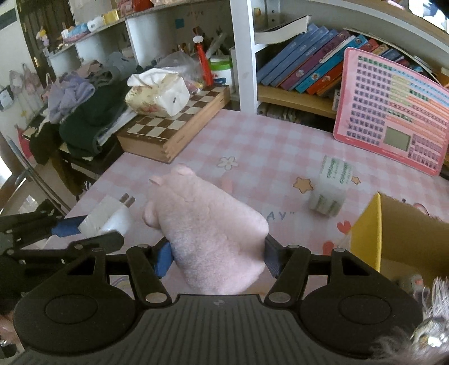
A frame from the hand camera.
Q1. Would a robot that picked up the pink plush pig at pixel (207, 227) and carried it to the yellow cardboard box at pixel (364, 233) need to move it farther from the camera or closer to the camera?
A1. farther

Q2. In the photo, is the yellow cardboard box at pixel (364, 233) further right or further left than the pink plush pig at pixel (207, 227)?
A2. right

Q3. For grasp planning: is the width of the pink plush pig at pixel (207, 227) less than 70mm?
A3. yes

